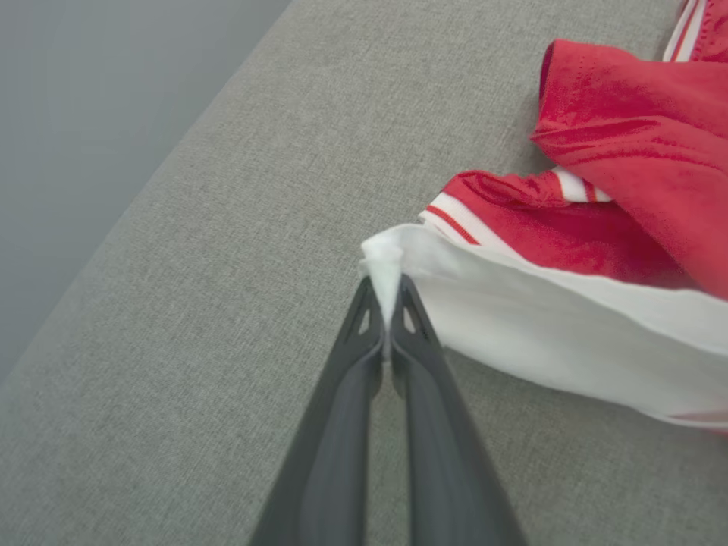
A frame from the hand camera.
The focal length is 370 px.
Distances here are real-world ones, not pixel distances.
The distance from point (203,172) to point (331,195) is 93 mm.
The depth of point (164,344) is 193 mm.
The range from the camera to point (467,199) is 169 mm.
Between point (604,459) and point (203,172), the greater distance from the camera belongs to point (203,172).
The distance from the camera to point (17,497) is 184 mm.
